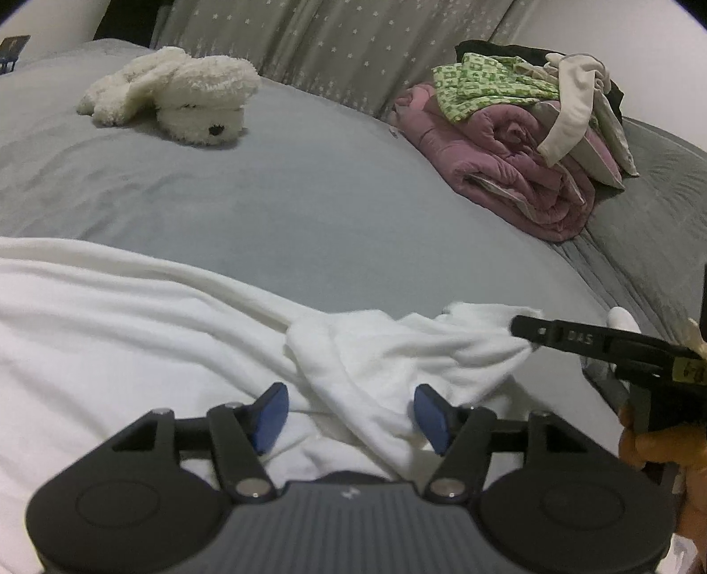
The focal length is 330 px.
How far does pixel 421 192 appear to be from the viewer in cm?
59.4

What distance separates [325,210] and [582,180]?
34.32 inches

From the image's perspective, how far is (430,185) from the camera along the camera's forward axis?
682 millimetres

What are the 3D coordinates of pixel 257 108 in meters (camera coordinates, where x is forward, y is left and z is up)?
(0.601, 0.196, 0.374)

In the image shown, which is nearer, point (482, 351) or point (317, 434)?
point (317, 434)

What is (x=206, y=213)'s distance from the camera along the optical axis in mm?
246

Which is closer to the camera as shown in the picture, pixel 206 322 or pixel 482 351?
pixel 206 322

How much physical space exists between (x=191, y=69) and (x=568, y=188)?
37.05 inches

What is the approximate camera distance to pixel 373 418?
141 millimetres

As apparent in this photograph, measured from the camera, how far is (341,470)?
0.425 ft

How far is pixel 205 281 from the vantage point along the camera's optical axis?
166 millimetres

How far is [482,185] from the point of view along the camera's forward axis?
77.4 cm

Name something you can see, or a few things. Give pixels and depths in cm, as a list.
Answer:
- grey bed (309, 212): 32.3 cm
- white garment (131, 337): 12.9 cm

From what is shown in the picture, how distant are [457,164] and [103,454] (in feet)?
2.74

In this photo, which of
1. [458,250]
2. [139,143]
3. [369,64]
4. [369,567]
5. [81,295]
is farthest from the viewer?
[369,64]

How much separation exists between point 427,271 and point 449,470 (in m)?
0.29

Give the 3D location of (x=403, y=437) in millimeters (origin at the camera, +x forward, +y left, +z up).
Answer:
(143, -24, -69)

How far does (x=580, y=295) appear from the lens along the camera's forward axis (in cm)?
63.1
